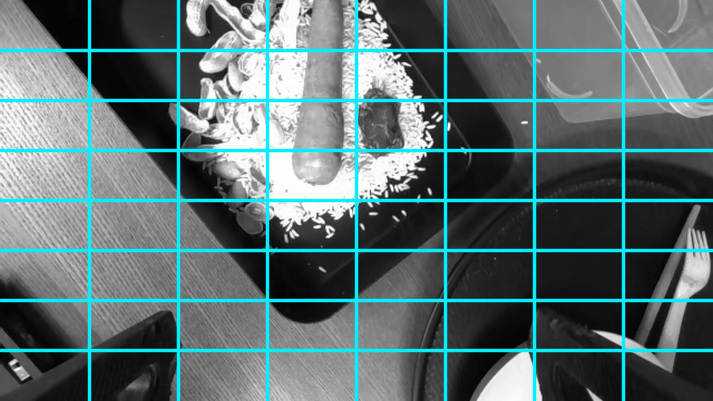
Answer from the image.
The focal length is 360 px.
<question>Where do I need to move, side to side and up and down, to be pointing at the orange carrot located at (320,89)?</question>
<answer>left: 24 mm; up: 35 mm</answer>
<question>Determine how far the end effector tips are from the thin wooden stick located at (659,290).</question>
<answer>340 mm</answer>
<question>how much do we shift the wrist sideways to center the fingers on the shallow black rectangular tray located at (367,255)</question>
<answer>right: 8 mm</answer>
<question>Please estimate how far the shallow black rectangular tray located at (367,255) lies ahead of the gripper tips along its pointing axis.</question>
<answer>148 mm</answer>
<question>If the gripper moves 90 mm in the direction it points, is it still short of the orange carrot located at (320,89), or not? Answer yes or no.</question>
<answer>yes</answer>
